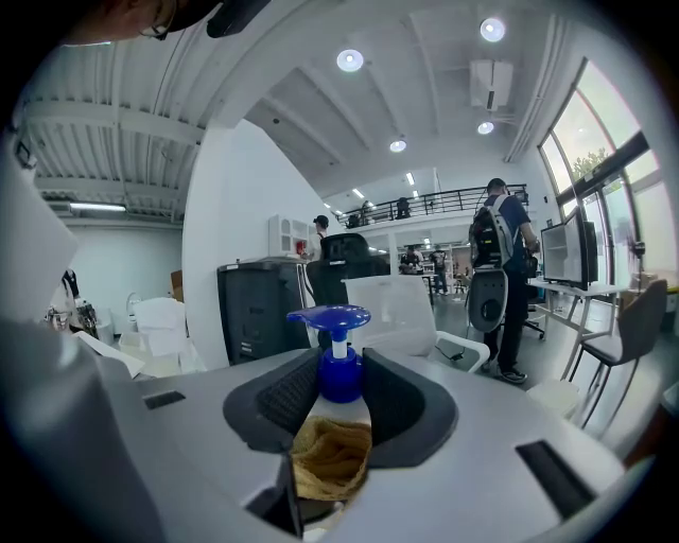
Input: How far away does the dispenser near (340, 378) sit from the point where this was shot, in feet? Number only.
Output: 0.3
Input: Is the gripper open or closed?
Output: The gripper's jaws are apart, so it is at least partly open.
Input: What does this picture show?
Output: It is a fisheye view over a gripper in a bright, high-ceilinged workspace, with a blue pump top and a yellowish-brown cloth near the jaws and several people in the background.
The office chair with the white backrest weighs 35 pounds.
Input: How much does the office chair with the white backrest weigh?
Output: It weighs 35 pounds.
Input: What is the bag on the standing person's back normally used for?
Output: A backpack is normally used for carrying belongings.
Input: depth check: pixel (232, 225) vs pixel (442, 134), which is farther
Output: pixel (442, 134)
